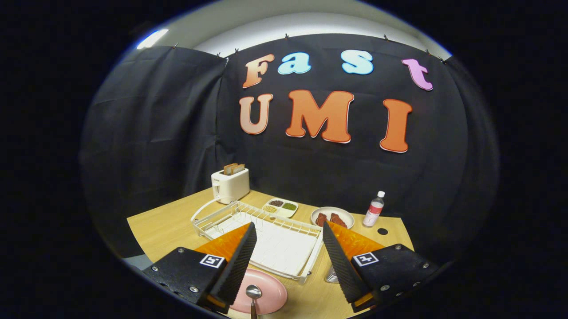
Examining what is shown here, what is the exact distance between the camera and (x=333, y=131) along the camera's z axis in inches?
26.57

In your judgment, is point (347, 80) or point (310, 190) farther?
point (310, 190)

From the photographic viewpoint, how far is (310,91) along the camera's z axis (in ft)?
2.223

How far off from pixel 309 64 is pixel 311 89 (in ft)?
0.694

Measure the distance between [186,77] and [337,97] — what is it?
1.053 m

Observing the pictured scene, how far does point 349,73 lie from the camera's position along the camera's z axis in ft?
1.840

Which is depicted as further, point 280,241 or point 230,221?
point 230,221

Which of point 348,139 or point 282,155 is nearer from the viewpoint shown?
point 348,139

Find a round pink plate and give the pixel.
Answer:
(266, 296)

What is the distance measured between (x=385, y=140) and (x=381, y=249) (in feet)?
2.223

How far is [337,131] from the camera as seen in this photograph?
66.7cm

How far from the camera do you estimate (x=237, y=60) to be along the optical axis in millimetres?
832

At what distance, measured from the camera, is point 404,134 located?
1.694ft

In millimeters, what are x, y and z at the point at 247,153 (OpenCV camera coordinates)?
(-275, -89, 963)

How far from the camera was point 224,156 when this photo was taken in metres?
1.045

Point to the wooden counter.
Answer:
(168, 228)

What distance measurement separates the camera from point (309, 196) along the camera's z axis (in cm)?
81.4

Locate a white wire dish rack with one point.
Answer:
[262,233]

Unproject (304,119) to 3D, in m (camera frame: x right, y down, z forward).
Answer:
(0.090, -0.280, 0.732)

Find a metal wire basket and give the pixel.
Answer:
[332, 275]

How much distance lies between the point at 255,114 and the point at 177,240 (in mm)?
885
